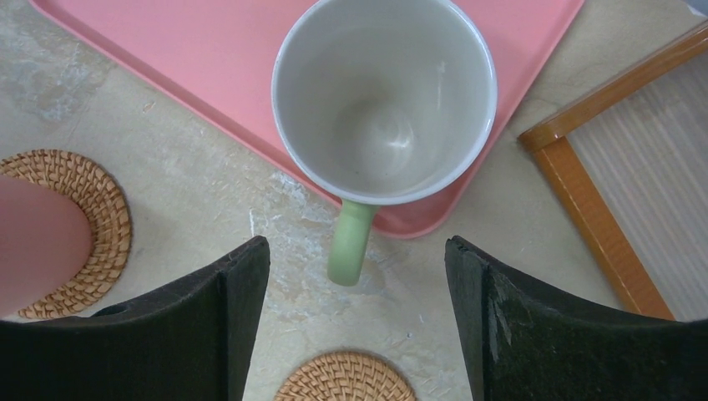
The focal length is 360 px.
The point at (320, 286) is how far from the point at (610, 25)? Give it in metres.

0.25 m

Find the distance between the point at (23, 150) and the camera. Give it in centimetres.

23 cm

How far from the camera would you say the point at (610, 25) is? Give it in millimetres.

235 mm

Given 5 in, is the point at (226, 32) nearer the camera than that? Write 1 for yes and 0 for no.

0

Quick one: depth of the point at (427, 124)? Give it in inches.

7 in

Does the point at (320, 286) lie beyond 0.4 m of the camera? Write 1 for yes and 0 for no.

0

